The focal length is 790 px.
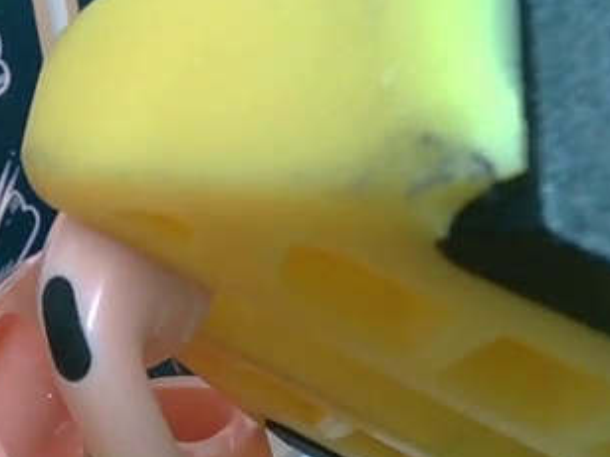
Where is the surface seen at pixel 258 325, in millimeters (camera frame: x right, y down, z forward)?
(-4, 8, 68)

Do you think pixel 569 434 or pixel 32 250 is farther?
pixel 32 250

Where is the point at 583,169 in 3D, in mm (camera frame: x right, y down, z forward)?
(12, -3, 38)

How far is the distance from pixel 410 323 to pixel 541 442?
0.013 m

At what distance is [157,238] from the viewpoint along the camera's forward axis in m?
0.054

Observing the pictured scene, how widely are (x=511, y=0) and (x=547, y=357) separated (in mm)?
21

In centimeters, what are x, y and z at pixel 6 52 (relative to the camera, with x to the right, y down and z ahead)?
(-21.6, -12.9, 55.1)

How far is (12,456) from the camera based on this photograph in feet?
0.198

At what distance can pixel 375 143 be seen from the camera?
40 millimetres

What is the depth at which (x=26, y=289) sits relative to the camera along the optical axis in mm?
80

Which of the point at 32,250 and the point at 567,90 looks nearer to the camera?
the point at 567,90

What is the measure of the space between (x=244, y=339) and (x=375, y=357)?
1.8 cm

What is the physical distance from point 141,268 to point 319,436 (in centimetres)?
3.6

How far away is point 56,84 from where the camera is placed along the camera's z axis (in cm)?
6.0

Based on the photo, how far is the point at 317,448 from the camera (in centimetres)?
9.1

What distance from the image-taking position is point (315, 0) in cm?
4.6

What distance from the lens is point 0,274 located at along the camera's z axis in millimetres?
547

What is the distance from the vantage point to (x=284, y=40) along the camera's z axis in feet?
0.151
